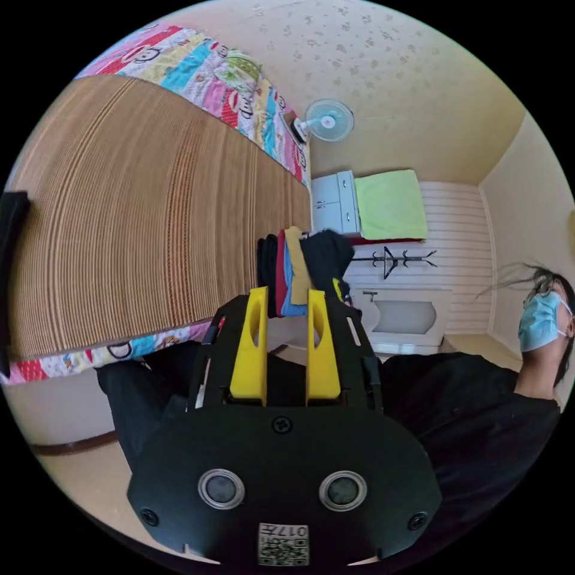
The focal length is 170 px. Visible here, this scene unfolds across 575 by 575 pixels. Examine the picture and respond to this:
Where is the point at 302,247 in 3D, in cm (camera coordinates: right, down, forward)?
(4.6, -17.4, 61.4)

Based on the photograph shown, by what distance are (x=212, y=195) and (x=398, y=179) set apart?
226.5cm

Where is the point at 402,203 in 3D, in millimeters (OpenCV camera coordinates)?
(1380, -1096, 1620)

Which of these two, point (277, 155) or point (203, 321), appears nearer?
point (203, 321)

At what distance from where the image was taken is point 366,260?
2059 mm

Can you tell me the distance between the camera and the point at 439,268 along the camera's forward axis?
5.480 ft

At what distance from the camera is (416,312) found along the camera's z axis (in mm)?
1855

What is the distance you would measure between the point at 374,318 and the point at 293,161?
1.988 meters

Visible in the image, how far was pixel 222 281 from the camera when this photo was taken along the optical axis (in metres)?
0.532

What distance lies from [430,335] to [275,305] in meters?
2.345

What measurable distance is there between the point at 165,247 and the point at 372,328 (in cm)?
231.6

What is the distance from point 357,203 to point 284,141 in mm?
1309

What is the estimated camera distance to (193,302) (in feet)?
1.444

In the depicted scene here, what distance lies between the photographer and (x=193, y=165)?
38.5 centimetres

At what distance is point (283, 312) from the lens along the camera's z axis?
634 mm

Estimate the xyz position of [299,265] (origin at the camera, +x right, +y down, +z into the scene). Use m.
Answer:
(0.035, -0.105, 0.622)

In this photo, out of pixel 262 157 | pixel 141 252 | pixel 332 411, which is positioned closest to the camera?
pixel 332 411

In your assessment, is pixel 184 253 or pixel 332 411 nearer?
pixel 332 411

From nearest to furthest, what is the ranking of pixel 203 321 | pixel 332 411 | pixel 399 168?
1. pixel 332 411
2. pixel 203 321
3. pixel 399 168

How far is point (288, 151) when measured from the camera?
2.879ft

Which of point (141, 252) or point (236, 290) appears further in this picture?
point (236, 290)

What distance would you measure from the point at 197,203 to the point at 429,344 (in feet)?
9.176

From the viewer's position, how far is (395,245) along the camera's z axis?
6.153 ft
